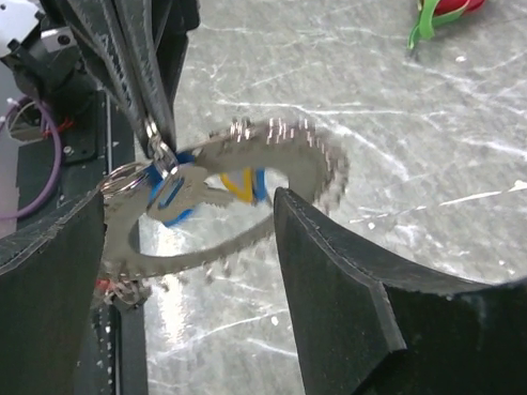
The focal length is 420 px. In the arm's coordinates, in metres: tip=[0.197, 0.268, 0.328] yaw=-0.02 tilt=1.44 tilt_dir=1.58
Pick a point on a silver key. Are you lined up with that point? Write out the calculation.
Silver key: pixel (184, 190)
Going straight down, the gripper lands at: (258, 334)
Gap right in the image ≈ -0.005 m
Gap up in the image ≈ 0.013 m
Image right, in the arm's axes = (cos(yaw), sin(yaw)) = (cos(-0.02), sin(-0.02)) = (1.000, -0.020)
Image up, in the arm's axes = (-sin(yaw), cos(yaw)) = (0.020, 1.000)
Move = gap right · image right + gap up · image up = -0.005 · (1.000, -0.020) + 0.013 · (0.020, 1.000) = (-0.005, 0.013) m
Target = tip + move = (0.197, 0.268) + (-0.005, 0.013) = (0.192, 0.281) m
Distance to move = √((-0.005)² + 0.013²) = 0.014 m
Lined up (within 0.02 m)? 0.014 < 0.02, so yes
